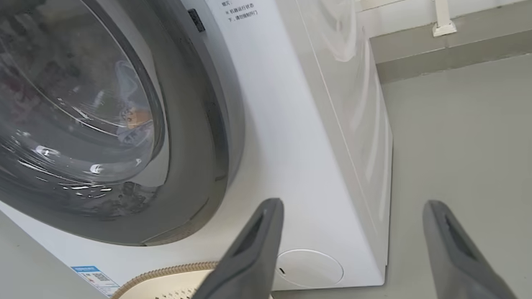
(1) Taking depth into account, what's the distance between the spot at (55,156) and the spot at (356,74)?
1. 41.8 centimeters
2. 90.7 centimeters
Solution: 1
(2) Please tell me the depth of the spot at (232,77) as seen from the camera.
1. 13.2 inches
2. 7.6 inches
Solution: 1
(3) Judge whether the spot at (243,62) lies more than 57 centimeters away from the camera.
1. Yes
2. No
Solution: 2
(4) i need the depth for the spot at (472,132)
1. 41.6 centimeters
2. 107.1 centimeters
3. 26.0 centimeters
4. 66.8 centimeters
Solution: 4
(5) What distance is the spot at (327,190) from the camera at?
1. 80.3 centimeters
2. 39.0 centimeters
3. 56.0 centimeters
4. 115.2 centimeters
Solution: 2
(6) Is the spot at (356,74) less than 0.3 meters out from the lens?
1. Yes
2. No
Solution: 2
